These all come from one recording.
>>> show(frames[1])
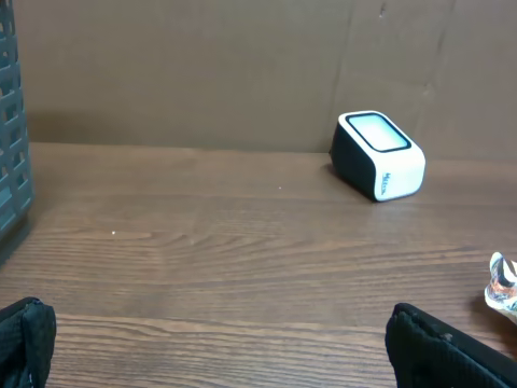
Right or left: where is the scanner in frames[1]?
right
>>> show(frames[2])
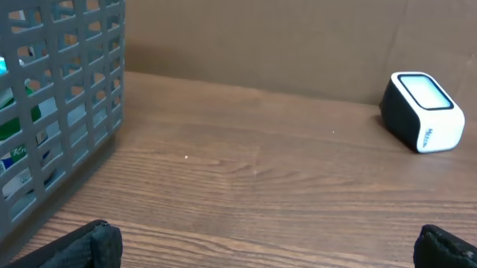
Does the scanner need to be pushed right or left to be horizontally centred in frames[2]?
left
